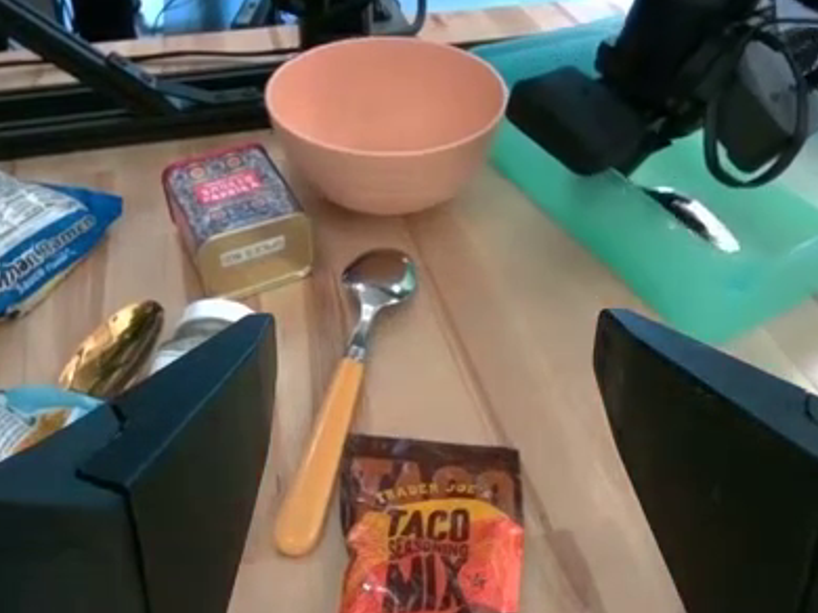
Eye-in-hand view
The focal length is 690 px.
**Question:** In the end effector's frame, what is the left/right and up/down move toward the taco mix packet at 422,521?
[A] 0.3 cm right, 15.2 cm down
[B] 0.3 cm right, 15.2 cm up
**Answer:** A

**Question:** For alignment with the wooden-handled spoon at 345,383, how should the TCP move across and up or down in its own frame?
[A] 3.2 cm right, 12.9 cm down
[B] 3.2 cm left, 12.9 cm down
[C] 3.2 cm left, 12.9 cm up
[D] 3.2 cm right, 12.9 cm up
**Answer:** B

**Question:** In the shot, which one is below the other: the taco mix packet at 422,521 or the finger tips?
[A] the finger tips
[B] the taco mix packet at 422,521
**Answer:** B

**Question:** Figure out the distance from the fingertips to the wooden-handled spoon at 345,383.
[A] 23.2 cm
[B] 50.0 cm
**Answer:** A

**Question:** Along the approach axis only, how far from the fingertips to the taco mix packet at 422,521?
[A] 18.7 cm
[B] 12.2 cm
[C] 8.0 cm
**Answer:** B

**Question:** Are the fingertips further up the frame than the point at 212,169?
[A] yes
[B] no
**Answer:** B

